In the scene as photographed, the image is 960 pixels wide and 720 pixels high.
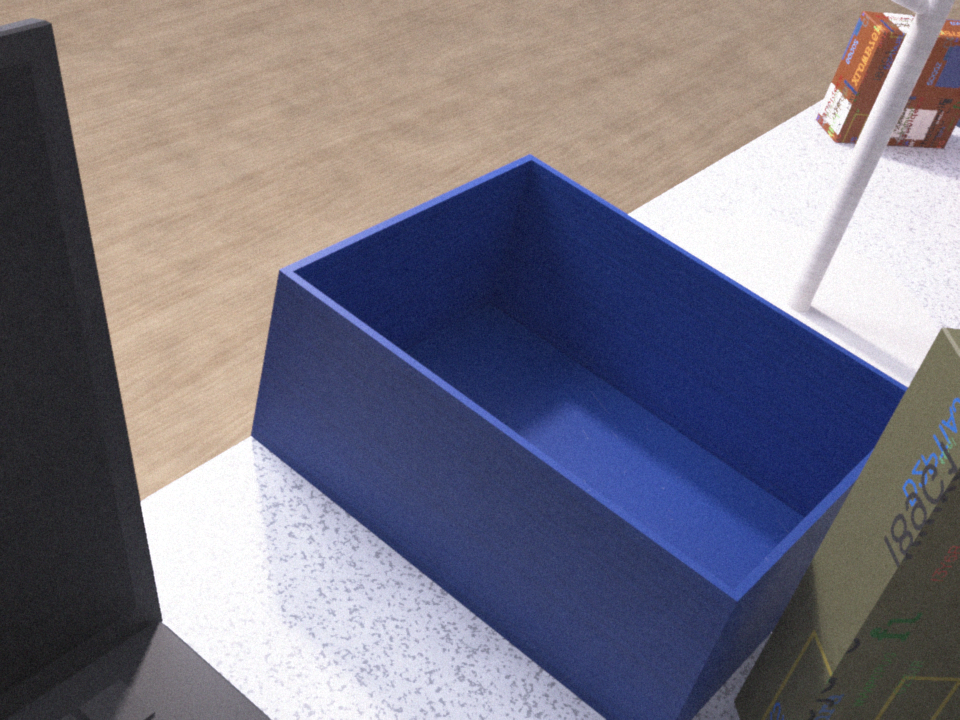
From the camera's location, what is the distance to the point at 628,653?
1.487ft

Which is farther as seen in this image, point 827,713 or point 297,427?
point 297,427

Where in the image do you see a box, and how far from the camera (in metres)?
(870, 72), 0.829 metres

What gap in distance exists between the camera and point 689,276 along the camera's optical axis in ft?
1.85

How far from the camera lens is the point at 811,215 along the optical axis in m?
0.78

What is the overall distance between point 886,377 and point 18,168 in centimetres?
32.5

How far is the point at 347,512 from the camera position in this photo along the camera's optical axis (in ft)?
1.70

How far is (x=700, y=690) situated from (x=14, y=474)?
0.23 meters

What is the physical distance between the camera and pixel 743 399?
570 millimetres

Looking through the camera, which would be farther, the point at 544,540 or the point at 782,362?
the point at 782,362

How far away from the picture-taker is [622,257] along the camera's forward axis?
0.58 meters

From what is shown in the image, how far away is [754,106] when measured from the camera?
2.54m

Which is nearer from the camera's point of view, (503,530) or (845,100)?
(503,530)

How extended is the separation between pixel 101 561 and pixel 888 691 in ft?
0.82

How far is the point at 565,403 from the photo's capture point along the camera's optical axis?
0.59 meters

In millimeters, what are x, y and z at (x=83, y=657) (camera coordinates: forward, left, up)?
(426, 122, -92)

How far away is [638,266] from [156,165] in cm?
148.8

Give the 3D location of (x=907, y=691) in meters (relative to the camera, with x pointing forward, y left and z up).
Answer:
(0.439, -0.136, -0.105)
